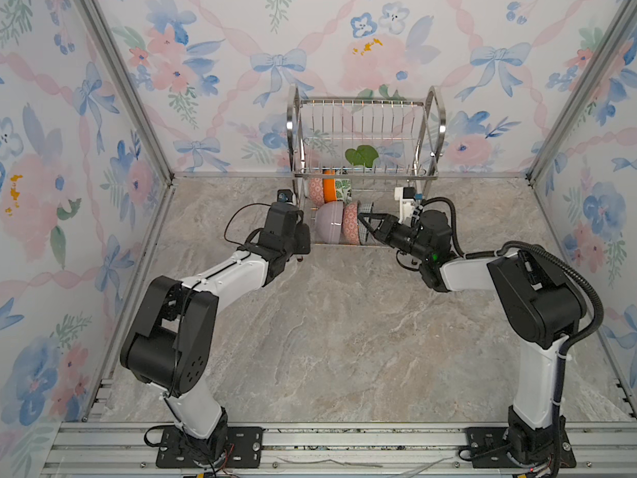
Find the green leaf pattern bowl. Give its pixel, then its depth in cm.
(344, 188), 111.7 cm
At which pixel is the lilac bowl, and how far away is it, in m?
(329, 218), 0.942 m
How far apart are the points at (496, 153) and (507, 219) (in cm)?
22.5
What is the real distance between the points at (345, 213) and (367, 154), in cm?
15.9
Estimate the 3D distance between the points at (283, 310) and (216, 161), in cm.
55.3
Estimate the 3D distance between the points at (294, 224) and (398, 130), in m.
0.549
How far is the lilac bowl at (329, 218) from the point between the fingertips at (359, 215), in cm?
7.3
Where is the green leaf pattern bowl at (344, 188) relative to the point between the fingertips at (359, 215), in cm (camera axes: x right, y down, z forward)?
-2.9, -7.9, 17.6
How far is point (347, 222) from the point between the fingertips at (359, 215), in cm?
3.3
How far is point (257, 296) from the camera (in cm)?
97.0
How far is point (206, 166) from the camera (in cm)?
124.5
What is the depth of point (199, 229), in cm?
110.3
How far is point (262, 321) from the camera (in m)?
0.925
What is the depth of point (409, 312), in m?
0.939
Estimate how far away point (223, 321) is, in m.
0.922
